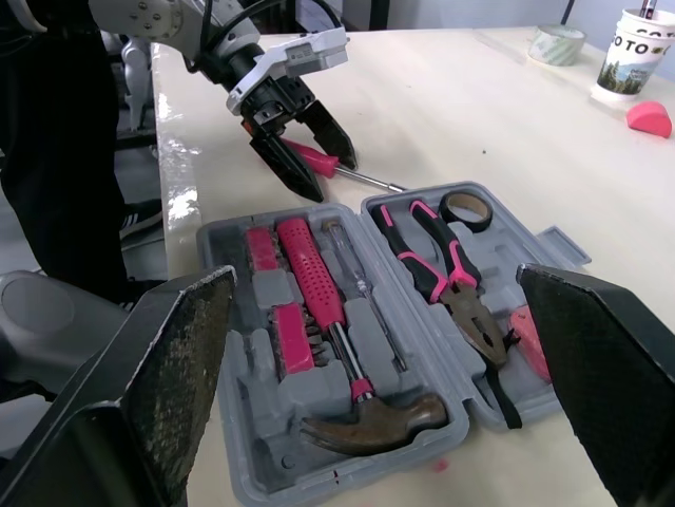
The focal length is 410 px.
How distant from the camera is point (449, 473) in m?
0.21

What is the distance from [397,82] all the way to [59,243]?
0.74 metres

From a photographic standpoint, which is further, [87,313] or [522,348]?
[87,313]

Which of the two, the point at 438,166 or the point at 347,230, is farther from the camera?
the point at 438,166

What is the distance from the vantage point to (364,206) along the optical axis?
331mm

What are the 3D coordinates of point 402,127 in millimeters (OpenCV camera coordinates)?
(74, -145, 476)

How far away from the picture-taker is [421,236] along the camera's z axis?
325 mm

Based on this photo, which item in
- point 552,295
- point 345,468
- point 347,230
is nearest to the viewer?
point 552,295

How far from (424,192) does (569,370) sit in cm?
28.4

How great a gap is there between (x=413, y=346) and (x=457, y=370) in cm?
2.7

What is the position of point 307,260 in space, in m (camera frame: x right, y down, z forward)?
(-0.021, 0.005, 0.285)

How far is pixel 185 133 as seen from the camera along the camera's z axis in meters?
0.43

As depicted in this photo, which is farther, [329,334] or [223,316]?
[329,334]

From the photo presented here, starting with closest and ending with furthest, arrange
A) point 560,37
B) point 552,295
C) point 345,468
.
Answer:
point 552,295, point 345,468, point 560,37

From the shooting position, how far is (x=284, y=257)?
29.3 cm

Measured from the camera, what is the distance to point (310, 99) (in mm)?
353

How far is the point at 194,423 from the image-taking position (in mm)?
73

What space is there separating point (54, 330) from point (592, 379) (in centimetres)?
39.5

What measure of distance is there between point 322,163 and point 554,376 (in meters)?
0.32

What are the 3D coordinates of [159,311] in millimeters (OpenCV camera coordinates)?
(-29, 9, 68)

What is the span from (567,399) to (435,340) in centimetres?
16.6

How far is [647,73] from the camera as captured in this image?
0.56m

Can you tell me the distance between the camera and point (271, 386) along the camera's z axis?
0.720 ft
